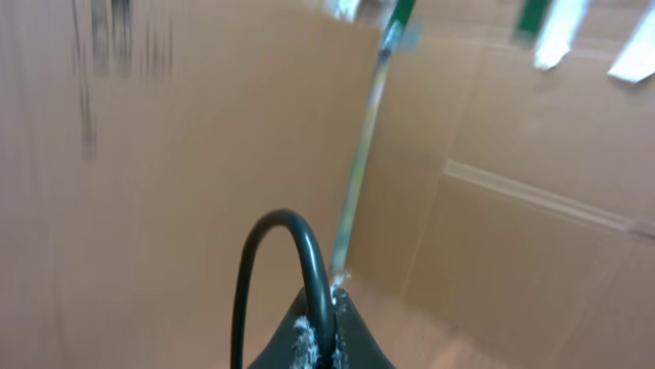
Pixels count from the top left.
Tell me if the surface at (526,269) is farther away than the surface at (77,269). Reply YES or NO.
YES

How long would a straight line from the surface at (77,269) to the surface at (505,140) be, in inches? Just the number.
31.8

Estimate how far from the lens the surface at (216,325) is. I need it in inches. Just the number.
27.2

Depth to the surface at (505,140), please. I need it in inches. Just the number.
28.9

